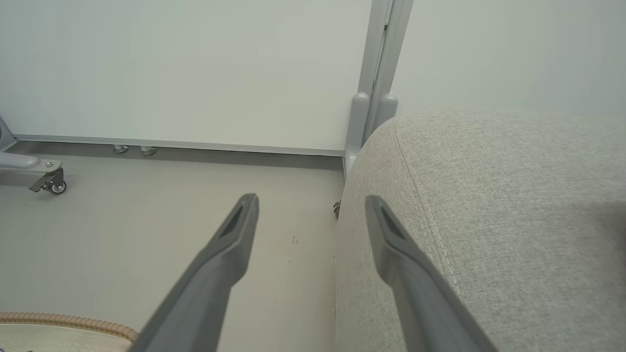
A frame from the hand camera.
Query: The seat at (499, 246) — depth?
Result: about 16.5 centimeters
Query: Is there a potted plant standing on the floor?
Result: No, there isn't one.
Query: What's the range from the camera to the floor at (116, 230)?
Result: about 55.5 centimeters
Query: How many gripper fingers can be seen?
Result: There are two gripper fingers.
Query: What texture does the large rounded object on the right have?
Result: A woven fabric texture.
